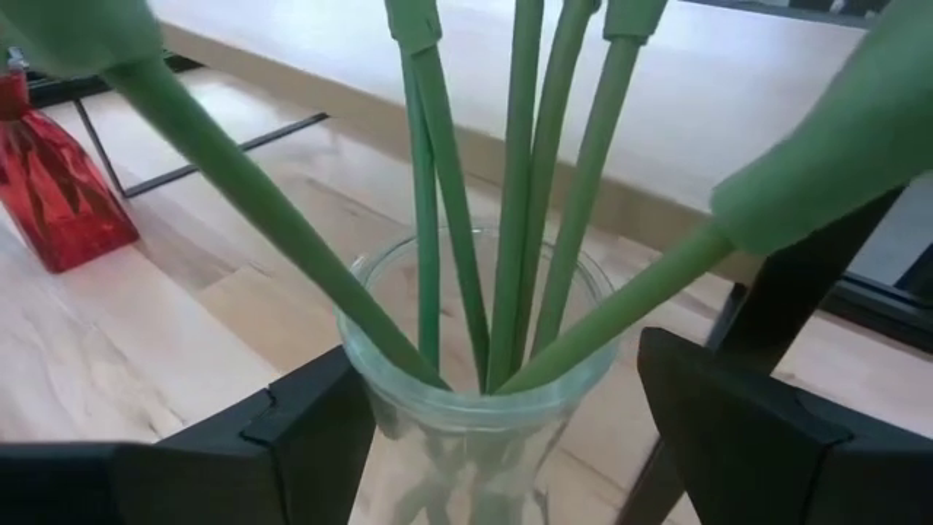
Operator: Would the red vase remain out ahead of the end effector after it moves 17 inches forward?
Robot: No.
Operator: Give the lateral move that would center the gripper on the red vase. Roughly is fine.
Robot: Left 10 inches.
